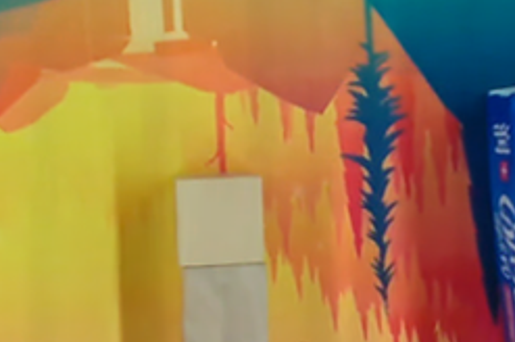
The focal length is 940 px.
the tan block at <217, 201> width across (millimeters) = 28
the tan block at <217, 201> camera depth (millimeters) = 317
